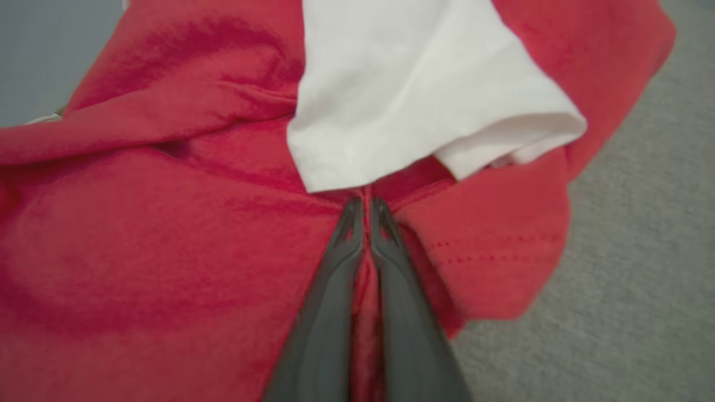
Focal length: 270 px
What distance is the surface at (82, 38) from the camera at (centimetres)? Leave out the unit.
47

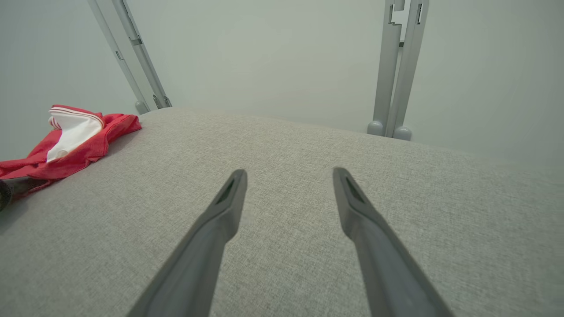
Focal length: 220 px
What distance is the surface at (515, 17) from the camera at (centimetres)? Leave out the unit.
34

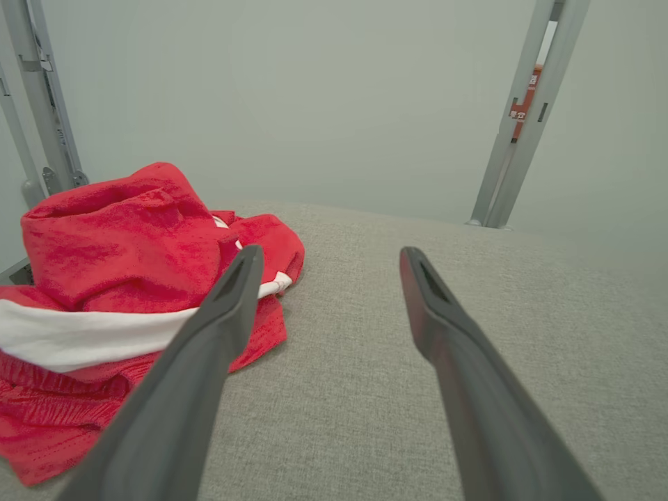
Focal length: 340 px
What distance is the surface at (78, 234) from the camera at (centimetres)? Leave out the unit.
20

